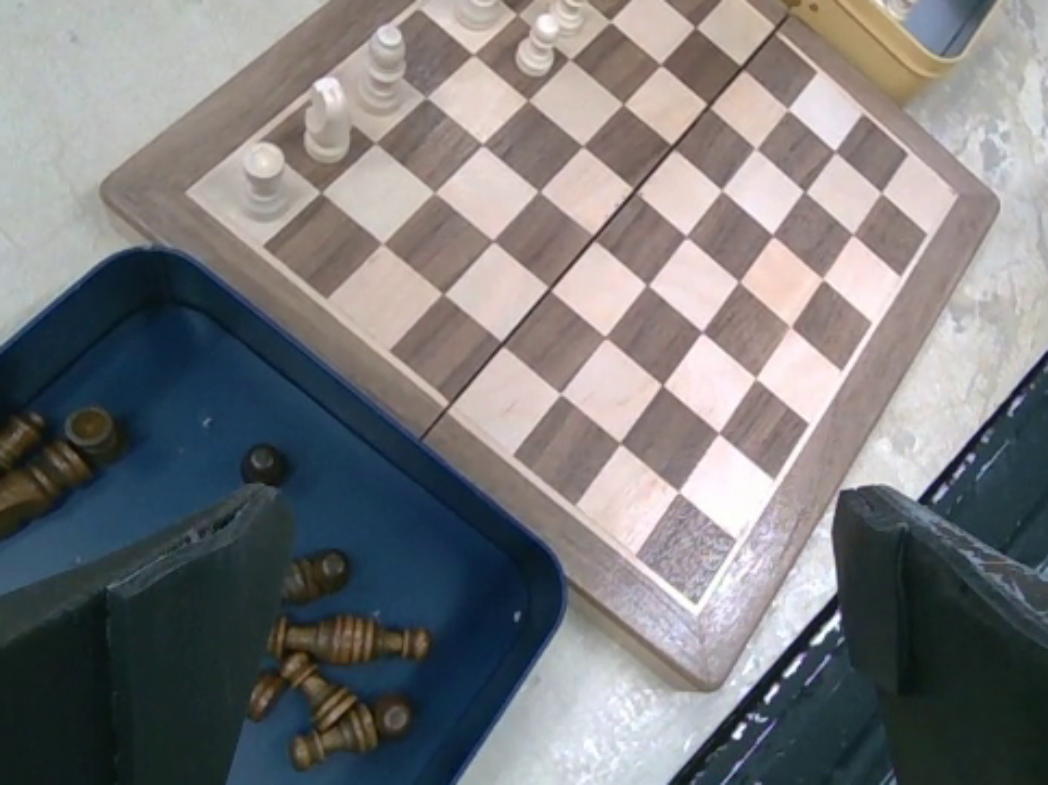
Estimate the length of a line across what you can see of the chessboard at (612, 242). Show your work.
Actual size ≈ 28.5 cm
Endpoints: (327, 4), (859, 448)
Apparent size = √((859 - 327)² + (448 - 4)²) = 693 px
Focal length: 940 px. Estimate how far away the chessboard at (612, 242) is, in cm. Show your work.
Distance from the camera = focal length · actual size / apparent size = 940 · 28.5 / 693 = 38.7 cm
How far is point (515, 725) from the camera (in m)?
0.34
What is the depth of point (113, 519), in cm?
31.3
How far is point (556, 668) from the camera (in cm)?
34.9
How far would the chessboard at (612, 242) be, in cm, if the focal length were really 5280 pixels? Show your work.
Distance from the camera = focal length · actual size / apparent size = 5280 · 28.5 / 693 = 217.1 cm
